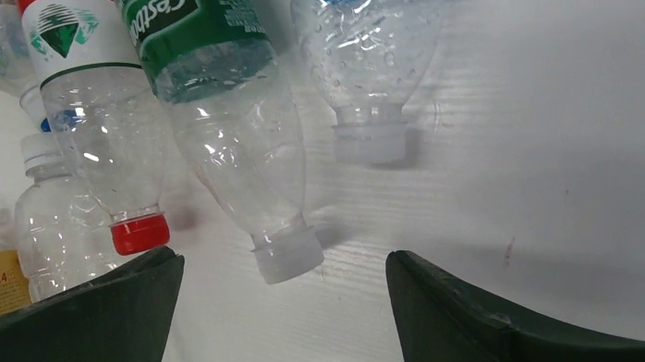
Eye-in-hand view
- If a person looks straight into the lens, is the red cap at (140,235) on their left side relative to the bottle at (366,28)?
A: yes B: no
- B
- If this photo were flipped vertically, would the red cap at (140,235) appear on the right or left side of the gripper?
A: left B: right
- A
